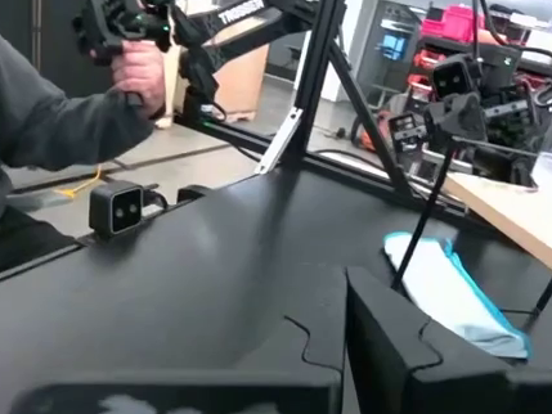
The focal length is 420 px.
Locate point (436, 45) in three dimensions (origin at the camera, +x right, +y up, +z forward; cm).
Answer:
(88.2, 88.3, 223.2)

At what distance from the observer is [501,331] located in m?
0.387

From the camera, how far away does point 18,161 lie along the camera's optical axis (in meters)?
0.832

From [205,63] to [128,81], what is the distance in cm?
23.5

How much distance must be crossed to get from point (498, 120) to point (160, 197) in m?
0.439

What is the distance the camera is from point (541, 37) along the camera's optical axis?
91.55 inches

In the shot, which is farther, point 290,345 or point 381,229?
point 381,229

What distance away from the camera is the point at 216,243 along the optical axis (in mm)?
476

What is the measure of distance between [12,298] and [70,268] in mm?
56

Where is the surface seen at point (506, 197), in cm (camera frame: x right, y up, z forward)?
(19.9, 0.8, 34.7)

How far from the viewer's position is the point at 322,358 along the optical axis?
0.060 metres

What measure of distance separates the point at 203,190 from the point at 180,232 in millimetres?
126

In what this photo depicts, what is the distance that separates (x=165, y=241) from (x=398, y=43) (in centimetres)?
441.2

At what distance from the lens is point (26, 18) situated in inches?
79.93

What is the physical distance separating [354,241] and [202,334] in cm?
28.0

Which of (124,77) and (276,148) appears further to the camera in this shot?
(276,148)

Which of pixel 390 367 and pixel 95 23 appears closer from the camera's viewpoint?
pixel 390 367

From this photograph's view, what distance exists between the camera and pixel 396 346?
6.3 cm

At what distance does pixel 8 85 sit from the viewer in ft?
2.475

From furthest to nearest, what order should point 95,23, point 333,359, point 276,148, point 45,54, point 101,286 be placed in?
1. point 45,54
2. point 276,148
3. point 95,23
4. point 101,286
5. point 333,359

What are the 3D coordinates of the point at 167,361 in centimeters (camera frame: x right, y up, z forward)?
(-7.8, -11.2, 30.5)

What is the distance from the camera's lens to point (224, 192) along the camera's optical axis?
615 mm

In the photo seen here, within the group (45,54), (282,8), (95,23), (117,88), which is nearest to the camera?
(95,23)
